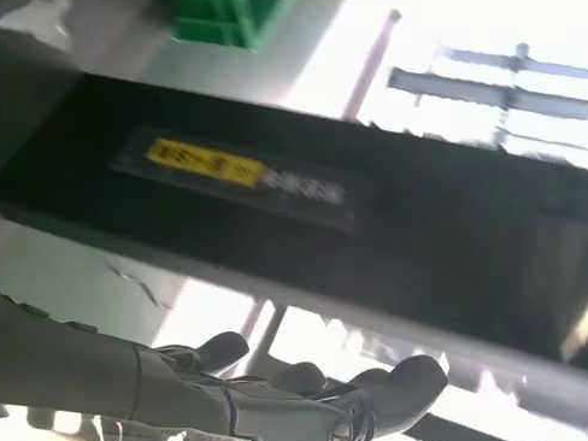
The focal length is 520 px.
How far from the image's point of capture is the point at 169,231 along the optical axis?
0.996 feet

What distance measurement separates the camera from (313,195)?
0.303 m

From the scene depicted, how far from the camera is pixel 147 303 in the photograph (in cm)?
59.8

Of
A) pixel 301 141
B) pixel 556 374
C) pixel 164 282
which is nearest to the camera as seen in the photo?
pixel 556 374

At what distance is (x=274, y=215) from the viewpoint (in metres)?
0.299

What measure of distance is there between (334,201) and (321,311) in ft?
0.207

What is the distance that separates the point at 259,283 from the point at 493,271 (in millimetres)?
122

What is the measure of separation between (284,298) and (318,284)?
0.025 metres

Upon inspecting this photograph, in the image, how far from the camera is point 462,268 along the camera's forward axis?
265mm

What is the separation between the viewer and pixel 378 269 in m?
0.271

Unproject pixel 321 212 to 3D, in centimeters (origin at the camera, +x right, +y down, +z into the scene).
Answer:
(1.6, -0.4, 29.5)

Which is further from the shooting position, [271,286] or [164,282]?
[164,282]

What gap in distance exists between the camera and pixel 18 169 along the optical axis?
1.168 feet

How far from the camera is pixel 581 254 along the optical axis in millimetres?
259

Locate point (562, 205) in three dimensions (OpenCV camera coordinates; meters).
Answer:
(0.145, -0.008, 0.277)

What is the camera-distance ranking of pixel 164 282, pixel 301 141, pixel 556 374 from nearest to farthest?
pixel 556 374, pixel 301 141, pixel 164 282

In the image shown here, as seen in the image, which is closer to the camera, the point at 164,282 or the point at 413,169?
the point at 413,169

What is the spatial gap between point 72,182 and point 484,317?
0.262 metres

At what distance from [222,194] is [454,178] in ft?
0.447

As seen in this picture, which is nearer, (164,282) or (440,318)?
(440,318)

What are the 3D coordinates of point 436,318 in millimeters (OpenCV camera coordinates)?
(70, 49, 252)

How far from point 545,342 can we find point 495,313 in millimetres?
25

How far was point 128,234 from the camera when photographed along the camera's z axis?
0.307m
